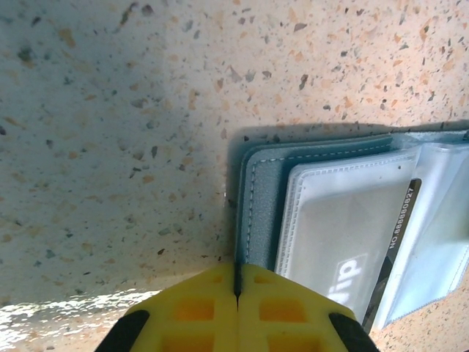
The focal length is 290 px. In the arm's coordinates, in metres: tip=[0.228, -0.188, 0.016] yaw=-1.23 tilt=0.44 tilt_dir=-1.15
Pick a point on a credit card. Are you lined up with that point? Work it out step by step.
Credit card: pixel (393, 238)
Where the gripper would land: (229, 265)
Offset right in the image: about 0.069 m
Offset up in the image: about -0.003 m
Image right, in the arm's axes = (cos(yaw), sin(yaw)) = (cos(-1.23), sin(-1.23)) = (0.334, -0.942)
Image up, in the arm's axes = (-sin(yaw), cos(yaw)) = (0.942, 0.334)
Move = offset right * image right + offset up * image up = 0.069 * (0.334, -0.942) + (-0.003) * (0.942, 0.334) = (0.020, -0.066) m
Target = tip + move = (0.228, -0.188) + (0.020, -0.066) = (0.248, -0.254) m
Length of the move = sqrt(0.020^2 + (-0.066)^2) = 0.069 m
Lined up (within 0.02 m)? 0.069 >= 0.02, so no
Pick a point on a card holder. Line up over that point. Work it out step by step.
Card holder: pixel (258, 198)
Where the gripper would land: (229, 265)
Offset right in the image: about 0.008 m
Offset up in the image: about 0.028 m
Image right, in the arm's axes = (cos(yaw), sin(yaw)) = (cos(-1.23), sin(-1.23)) = (0.334, -0.942)
Image up, in the arm's axes = (-sin(yaw), cos(yaw)) = (0.942, 0.334)
Move = offset right * image right + offset up * image up = 0.008 * (0.334, -0.942) + 0.028 * (0.942, 0.334) = (0.029, 0.002) m
Target = tip + move = (0.228, -0.188) + (0.029, 0.002) = (0.257, -0.186) m
Length of the move = sqrt(0.029^2 + 0.002^2) = 0.029 m
Lined up to begin with (within 0.02 m)? 0.029 >= 0.02, so no
